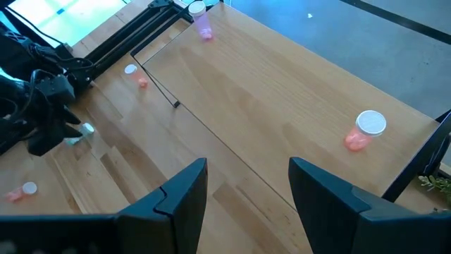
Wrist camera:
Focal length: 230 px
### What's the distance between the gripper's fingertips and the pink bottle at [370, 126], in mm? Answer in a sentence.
The distance separating the pink bottle at [370, 126] from the fingertips is 179 millimetres.

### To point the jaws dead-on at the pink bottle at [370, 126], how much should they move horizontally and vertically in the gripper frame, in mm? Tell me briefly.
Go 130 millimetres right and 24 millimetres down.

